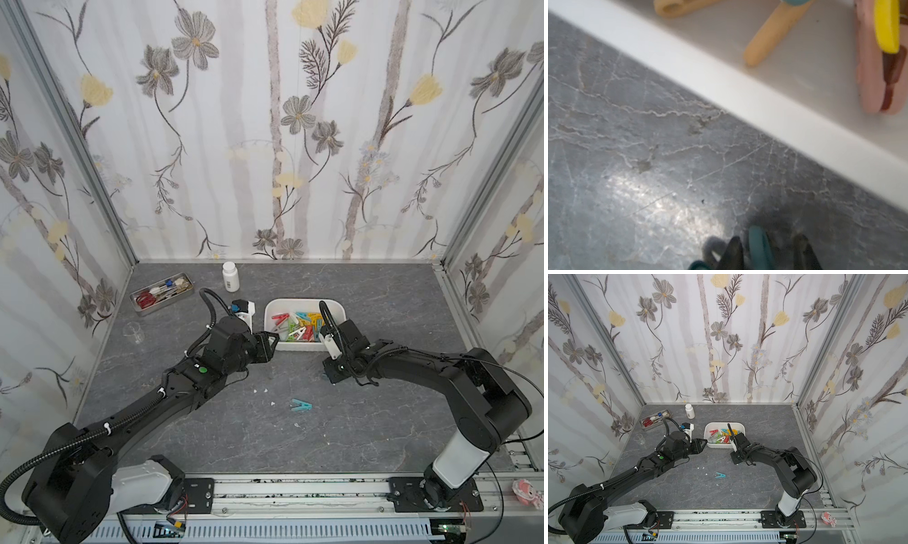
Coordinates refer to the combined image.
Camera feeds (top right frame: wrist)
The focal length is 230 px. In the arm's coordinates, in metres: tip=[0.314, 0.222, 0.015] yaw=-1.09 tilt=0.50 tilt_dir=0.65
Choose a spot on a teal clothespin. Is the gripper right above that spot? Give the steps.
Teal clothespin: at (760, 262)
Going straight down, the gripper lands at: (764, 252)
Error right in the image ~ -0.001 m
Error up in the image ~ -0.002 m
Image right, in the arm's axes = (cos(yaw), sin(yaw)) = (cos(-1.09), sin(-1.09)) = (0.462, -0.887)
Image up, in the arm's axes = (-sin(yaw), cos(yaw)) = (0.887, 0.462)
Move = error right * image right + error up * image up = -0.001 * (0.462, -0.887) + (-0.002) * (0.887, 0.462) = (-0.002, 0.000) m
Target = tip + move = (0.314, 0.222) + (-0.002, 0.000) = (0.312, 0.222) m
Distance to move = sqrt((-0.002)**2 + 0.000**2) = 0.002 m
Lined up (within 0.02 m)? 0.002 < 0.02, so yes
